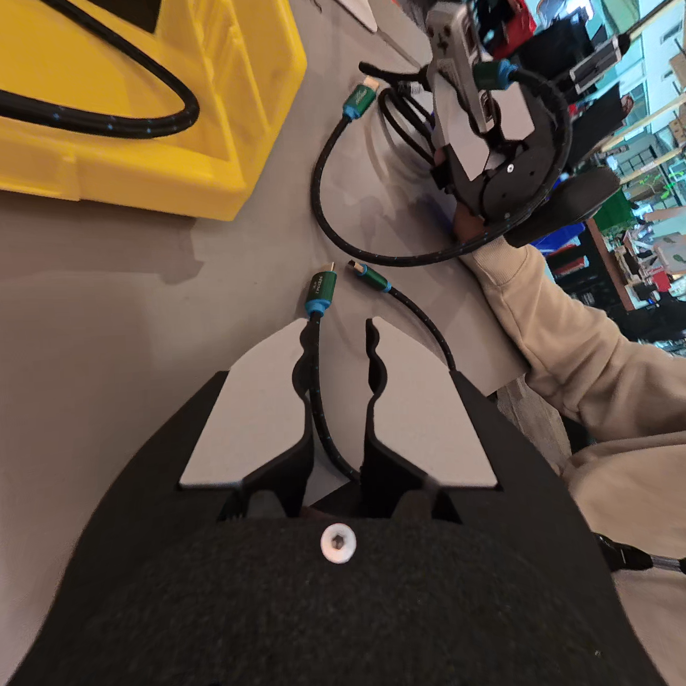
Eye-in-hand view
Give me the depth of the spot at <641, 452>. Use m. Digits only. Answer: 0.313
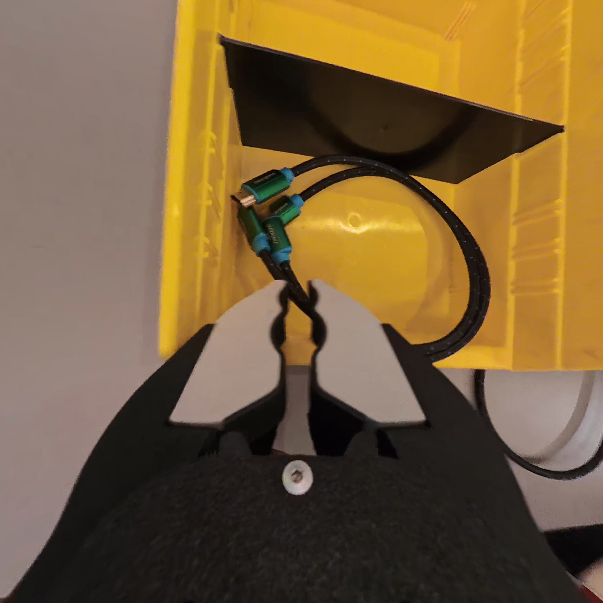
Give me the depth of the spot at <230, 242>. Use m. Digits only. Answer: 0.160
